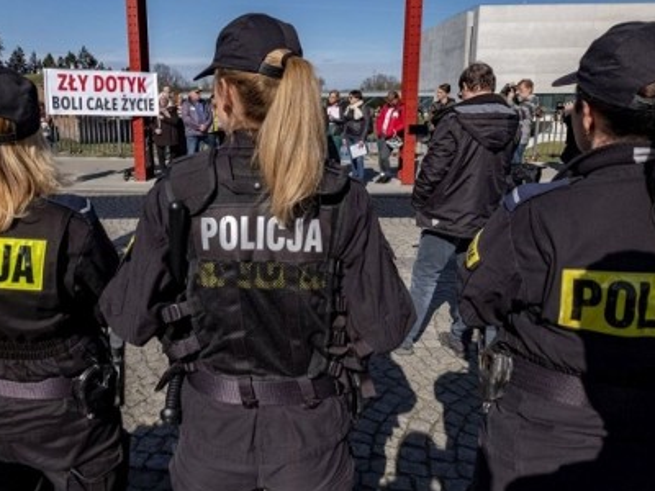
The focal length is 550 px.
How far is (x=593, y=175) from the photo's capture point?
1520mm

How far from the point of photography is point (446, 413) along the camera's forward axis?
3.63 m

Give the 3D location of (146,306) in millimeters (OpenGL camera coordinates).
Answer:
(-534, -179, -1593)

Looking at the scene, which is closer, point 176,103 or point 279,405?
point 279,405

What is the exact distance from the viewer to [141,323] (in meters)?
1.60

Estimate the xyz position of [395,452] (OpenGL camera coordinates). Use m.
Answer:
(0.37, -1.14, -3.21)

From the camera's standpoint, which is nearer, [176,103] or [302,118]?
[302,118]

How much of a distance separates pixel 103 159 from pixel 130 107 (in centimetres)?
556

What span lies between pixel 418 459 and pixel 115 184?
399 inches

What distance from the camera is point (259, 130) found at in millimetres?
1520

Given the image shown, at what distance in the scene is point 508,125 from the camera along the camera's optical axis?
3764 mm

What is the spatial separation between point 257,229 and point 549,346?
2.83ft

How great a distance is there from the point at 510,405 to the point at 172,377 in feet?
3.39

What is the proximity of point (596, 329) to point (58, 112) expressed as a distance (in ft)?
37.6

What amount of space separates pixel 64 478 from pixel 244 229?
3.53 ft

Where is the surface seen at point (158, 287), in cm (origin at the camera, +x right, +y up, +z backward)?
(-51, -12, -161)

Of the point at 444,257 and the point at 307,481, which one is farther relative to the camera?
the point at 444,257

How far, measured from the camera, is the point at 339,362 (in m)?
1.73

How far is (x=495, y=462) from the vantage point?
1717 millimetres

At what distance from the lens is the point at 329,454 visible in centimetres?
170

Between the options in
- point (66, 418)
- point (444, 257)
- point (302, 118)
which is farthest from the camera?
point (444, 257)

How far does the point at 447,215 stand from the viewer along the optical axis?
153 inches

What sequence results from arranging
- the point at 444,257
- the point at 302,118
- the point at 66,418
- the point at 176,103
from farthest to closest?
the point at 176,103
the point at 444,257
the point at 66,418
the point at 302,118
